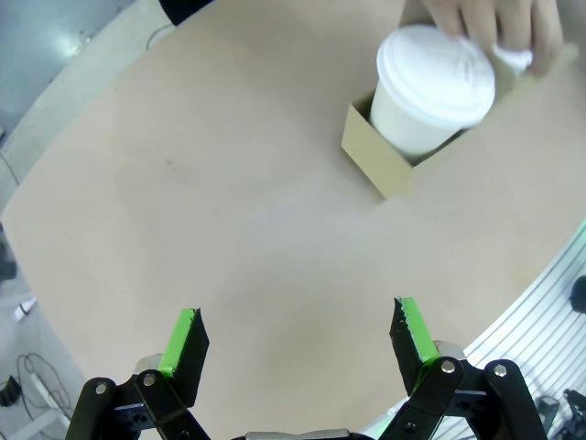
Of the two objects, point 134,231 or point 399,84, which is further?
point 134,231

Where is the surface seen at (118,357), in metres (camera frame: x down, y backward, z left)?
(0.189, -0.404, 0.249)

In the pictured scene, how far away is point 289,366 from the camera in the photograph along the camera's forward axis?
394mm

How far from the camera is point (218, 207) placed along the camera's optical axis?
40.1 centimetres

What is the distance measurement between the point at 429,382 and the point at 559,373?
2.506ft

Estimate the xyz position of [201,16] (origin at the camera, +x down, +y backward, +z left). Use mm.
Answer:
(-304, -405, 132)

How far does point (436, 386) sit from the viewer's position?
82 millimetres

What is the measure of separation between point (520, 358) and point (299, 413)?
1.544 feet

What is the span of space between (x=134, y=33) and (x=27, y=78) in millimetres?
760

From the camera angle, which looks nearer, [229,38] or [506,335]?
[229,38]

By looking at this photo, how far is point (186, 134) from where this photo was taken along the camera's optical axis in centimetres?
40.4

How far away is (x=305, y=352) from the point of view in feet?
1.292

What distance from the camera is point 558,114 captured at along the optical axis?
38.1 cm

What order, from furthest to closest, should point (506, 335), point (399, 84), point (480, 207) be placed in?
1. point (506, 335)
2. point (480, 207)
3. point (399, 84)

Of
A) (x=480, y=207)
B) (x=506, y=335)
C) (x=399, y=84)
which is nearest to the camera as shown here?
(x=399, y=84)

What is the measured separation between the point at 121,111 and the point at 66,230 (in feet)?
0.628

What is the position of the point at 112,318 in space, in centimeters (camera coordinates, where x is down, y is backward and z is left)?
(13.1, -40.5, 25.3)

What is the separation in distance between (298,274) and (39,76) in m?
1.916

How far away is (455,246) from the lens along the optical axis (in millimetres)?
388

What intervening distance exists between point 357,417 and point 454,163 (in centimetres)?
35.9

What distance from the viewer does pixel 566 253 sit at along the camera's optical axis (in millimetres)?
509

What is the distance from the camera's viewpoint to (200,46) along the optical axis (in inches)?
15.92

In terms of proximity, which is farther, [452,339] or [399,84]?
[452,339]
